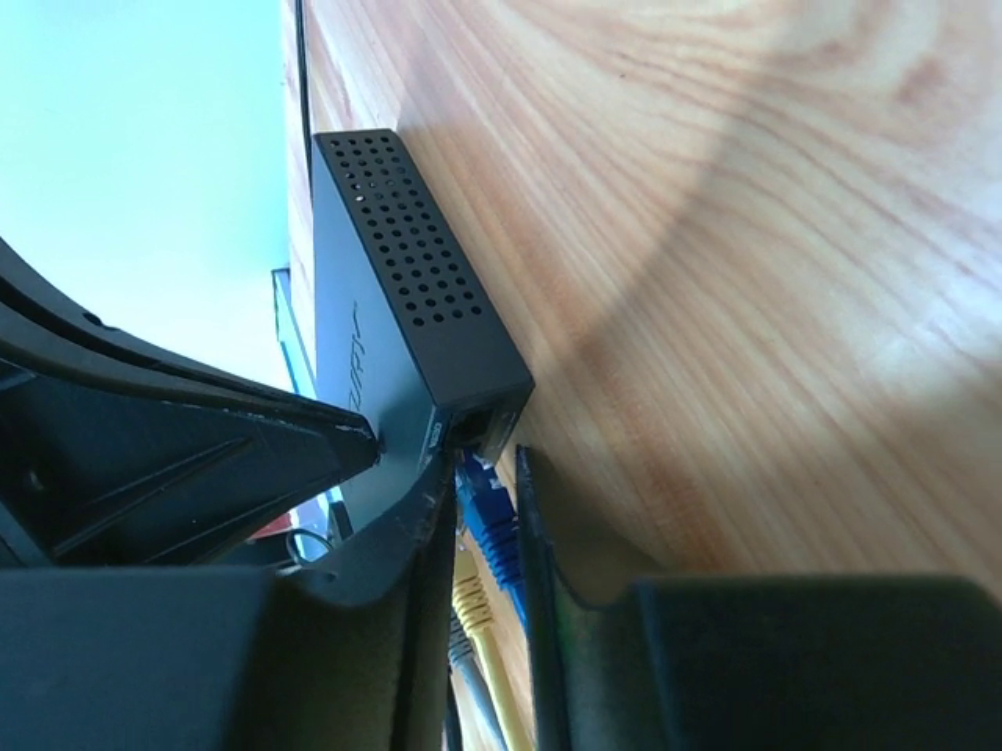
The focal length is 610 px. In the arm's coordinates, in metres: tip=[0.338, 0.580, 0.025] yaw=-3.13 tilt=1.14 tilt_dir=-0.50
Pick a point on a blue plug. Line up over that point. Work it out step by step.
Blue plug: pixel (487, 518)
Going straight down, the gripper lands at: (490, 455)
Offset right in the picture ≈ 0.010 m
Offset up in the picture ≈ -0.010 m
Picture right, in the arm's axes = (cos(yaw), sin(yaw)) = (cos(-3.13), sin(-3.13)) = (-1.000, -0.012)
Picture up, in the arm's axes = (-sin(yaw), cos(yaw)) = (0.012, -1.000)
Move = offset right * picture right + offset up * picture up = 0.010 * (-1.000, -0.012) + (-0.010) * (0.012, -1.000) = (-0.010, 0.010) m
Goal = tip + move = (0.338, 0.580) + (-0.010, 0.010) = (0.328, 0.590) m
Distance to move = sqrt((-0.010)^2 + 0.010^2) = 0.014 m
Lined up before moving (within 0.02 m)? 0.014 < 0.02, so yes
